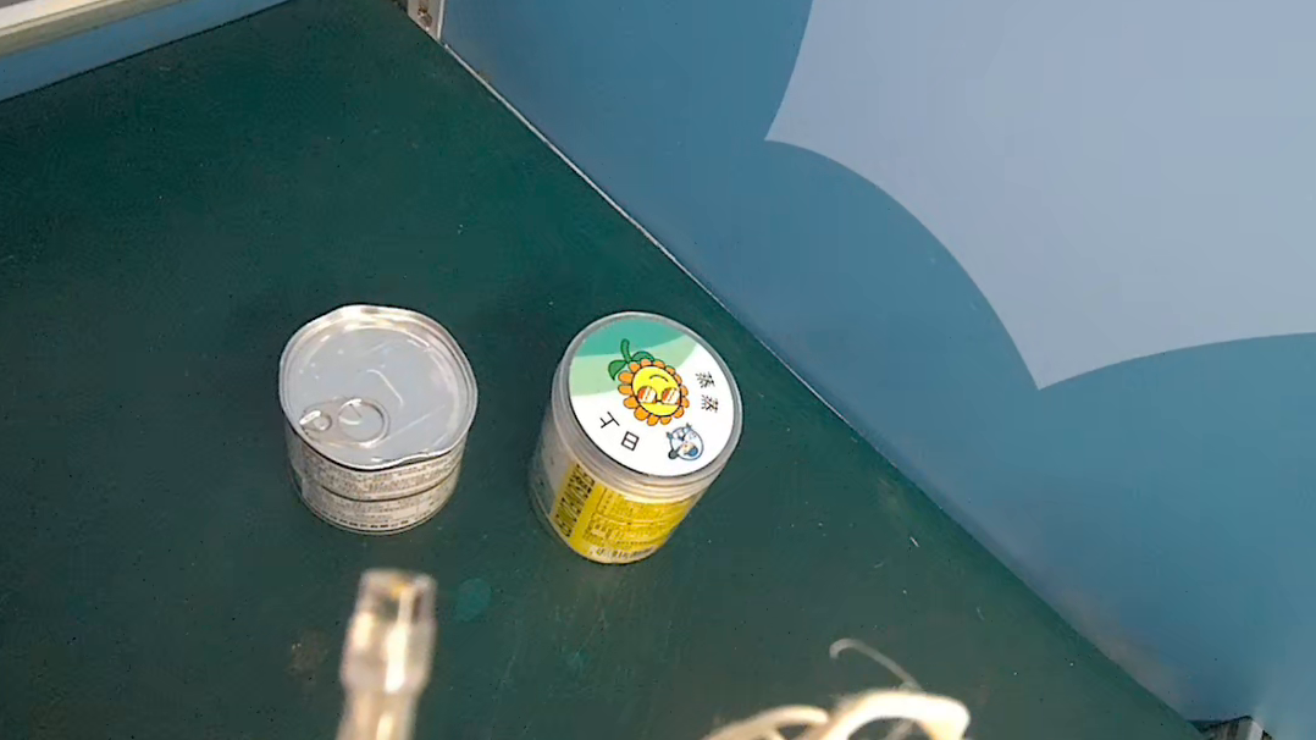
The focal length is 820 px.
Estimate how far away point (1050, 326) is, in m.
0.45
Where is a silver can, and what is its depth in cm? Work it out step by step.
Location: (375, 368)
Endpoints: (377, 307), (377, 531)
Apparent span = 531 - 307 = 224 px
Actual span ≈ 8.9 cm
Distance = focal length × actual span / apparent span = 820 × 8.9 / 224 = 32.6 cm
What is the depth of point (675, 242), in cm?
55.3
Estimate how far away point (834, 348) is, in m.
0.54
